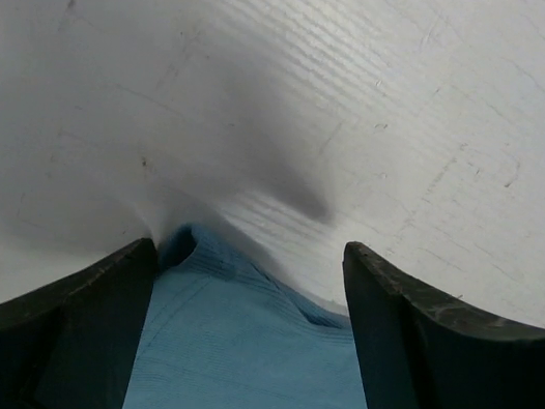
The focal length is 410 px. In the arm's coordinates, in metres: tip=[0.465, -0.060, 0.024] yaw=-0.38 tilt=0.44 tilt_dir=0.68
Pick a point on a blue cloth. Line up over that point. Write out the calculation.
Blue cloth: pixel (245, 366)
Going straight down, the gripper lands at: (242, 237)
Offset right in the image: about 0.000 m
Offset up in the image: about -0.075 m
Image right, in the arm's axes = (cos(yaw), sin(yaw)) = (cos(-0.38), sin(-0.38)) = (0.929, -0.371)
Image up, in the arm's axes = (-sin(yaw), cos(yaw)) = (0.371, 0.929)
Move = offset right * image right + offset up * image up = 0.000 * (0.929, -0.371) + (-0.075) * (0.371, 0.929) = (-0.028, -0.070) m
Goal = tip + move = (0.465, -0.060) + (-0.028, -0.070) = (0.437, -0.130) m
Distance to move = sqrt((-0.028)^2 + (-0.070)^2) = 0.075 m
Lined up to begin with (within 0.02 m)? 0.075 >= 0.02, so no
